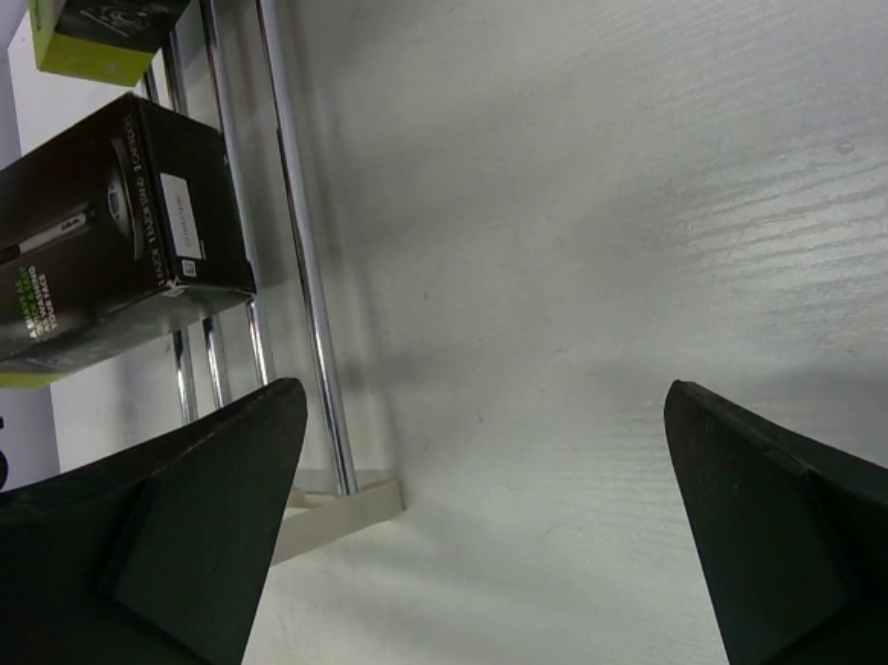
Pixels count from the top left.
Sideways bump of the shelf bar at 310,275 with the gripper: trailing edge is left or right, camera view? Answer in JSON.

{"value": "right"}

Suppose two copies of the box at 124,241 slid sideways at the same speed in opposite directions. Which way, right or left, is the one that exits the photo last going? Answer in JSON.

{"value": "right"}

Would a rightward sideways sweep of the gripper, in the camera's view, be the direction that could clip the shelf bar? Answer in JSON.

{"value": "no"}

